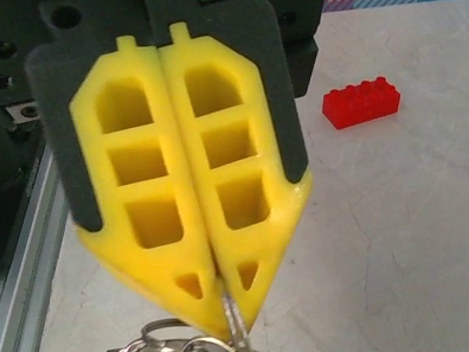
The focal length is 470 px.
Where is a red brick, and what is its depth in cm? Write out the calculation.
Pixel: (361, 103)
Opposite edges: (322, 113), (398, 92)
Size in the image = sqrt((398 - 322)^2 + (113 - 92)^2) = 79 px
True size ≈ 7.0 cm
Depth = focal length * true size / size in the image = 470 * 7.0 / 79 = 41.6 cm
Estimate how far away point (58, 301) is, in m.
0.327
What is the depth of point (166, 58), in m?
0.095
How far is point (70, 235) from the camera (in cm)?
36.5
